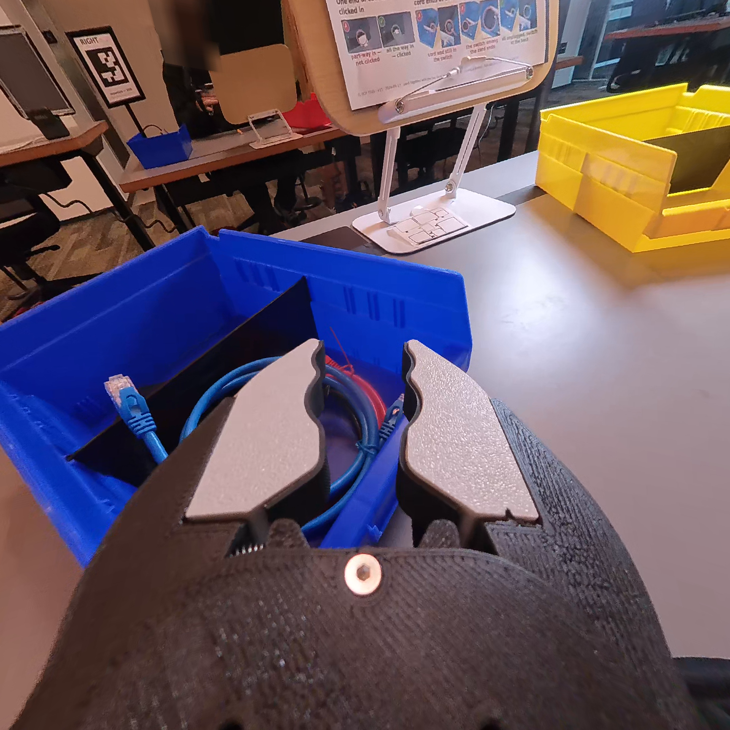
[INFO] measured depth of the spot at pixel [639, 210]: 33.0 cm
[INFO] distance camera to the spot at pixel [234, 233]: 29.2 cm
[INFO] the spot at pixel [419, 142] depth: 201.0 cm
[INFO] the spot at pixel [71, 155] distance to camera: 132.9 cm
